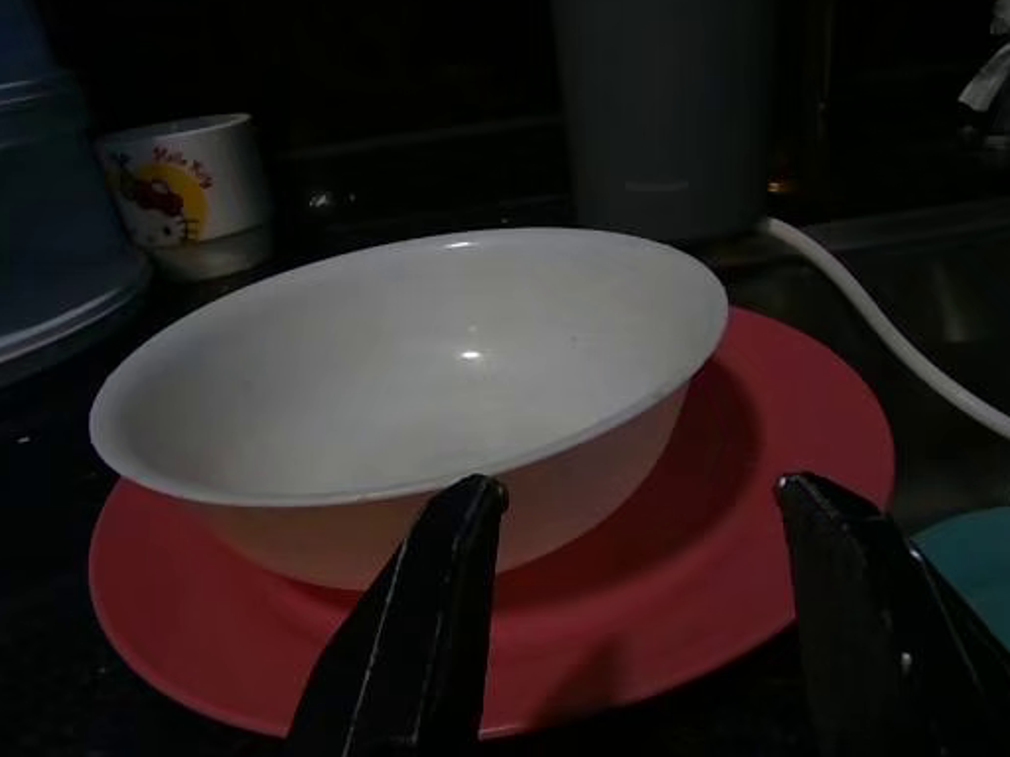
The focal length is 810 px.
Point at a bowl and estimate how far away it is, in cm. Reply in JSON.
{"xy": [304, 411], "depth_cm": 24.7}
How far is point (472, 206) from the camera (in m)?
0.53
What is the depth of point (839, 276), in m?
0.46
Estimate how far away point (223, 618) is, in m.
0.18
